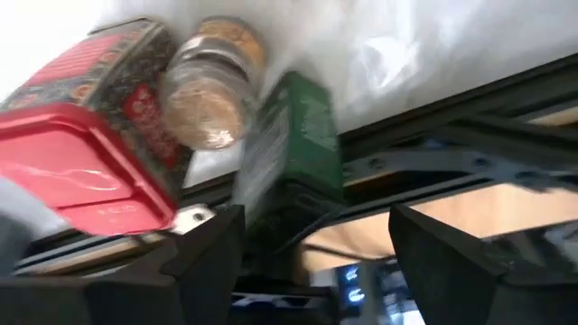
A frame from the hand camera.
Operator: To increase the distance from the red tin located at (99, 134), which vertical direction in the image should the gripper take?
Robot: Down
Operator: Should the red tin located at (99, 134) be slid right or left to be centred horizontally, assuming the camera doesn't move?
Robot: Right
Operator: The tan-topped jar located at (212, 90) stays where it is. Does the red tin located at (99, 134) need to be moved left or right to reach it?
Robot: Right
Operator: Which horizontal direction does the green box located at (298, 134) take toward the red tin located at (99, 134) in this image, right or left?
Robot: Left
